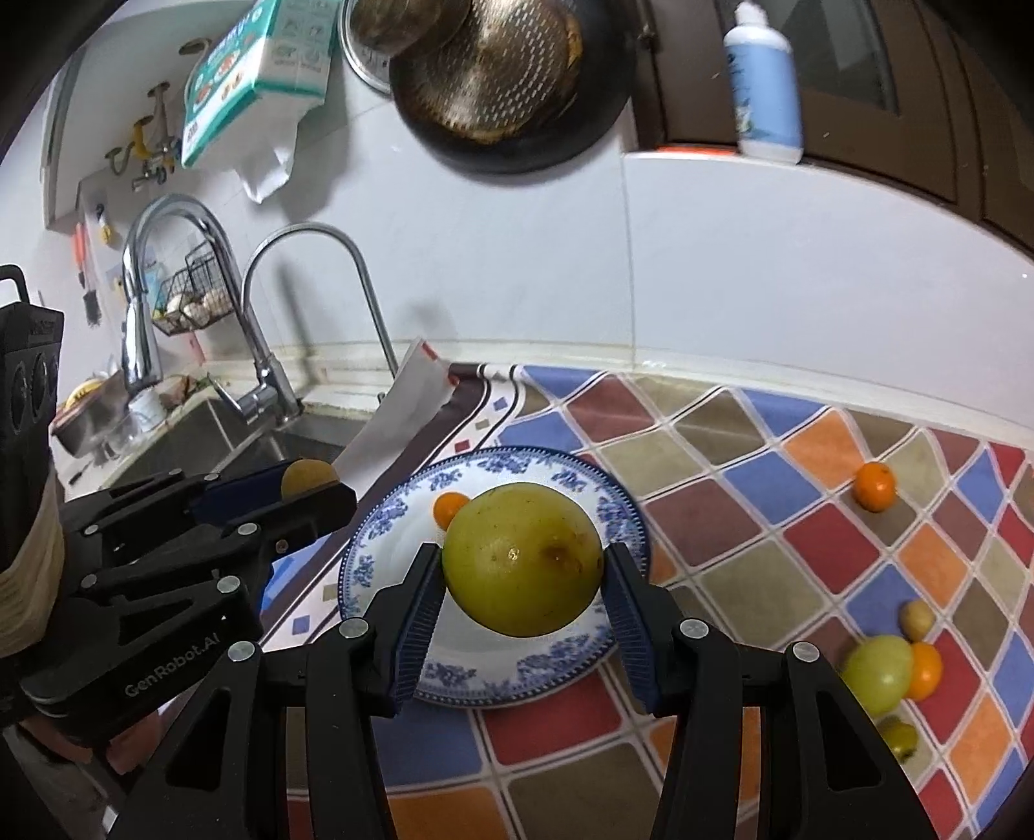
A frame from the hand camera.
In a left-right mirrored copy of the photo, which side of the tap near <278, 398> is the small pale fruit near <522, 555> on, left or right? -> left
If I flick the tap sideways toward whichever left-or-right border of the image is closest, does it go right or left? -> left
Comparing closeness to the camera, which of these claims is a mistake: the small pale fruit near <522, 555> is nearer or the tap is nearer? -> the tap is nearer
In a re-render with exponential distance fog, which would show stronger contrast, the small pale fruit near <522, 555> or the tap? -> the small pale fruit
